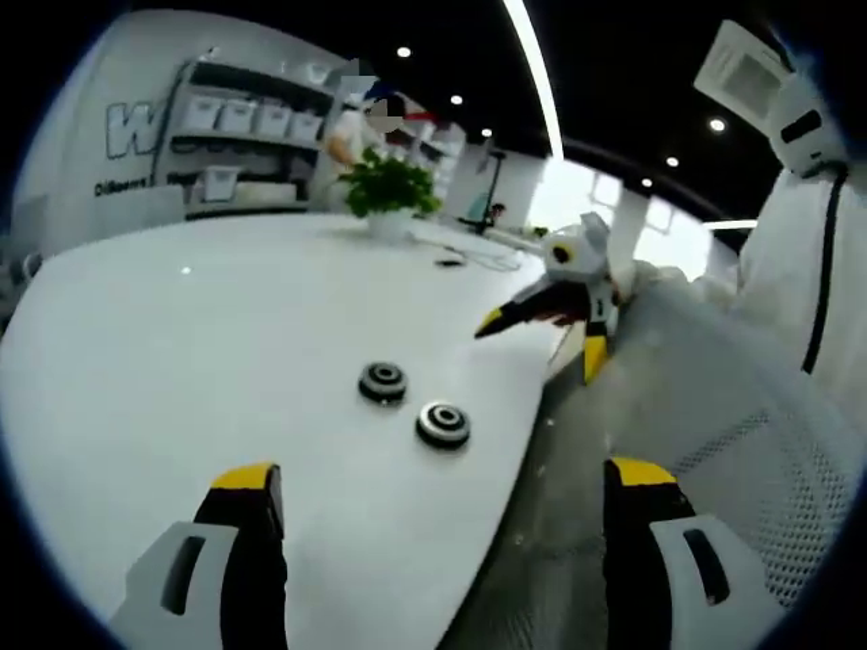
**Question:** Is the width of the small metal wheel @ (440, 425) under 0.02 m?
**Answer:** Nope

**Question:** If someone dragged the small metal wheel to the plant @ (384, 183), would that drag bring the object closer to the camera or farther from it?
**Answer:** Farther

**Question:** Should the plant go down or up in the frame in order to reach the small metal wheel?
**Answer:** Down

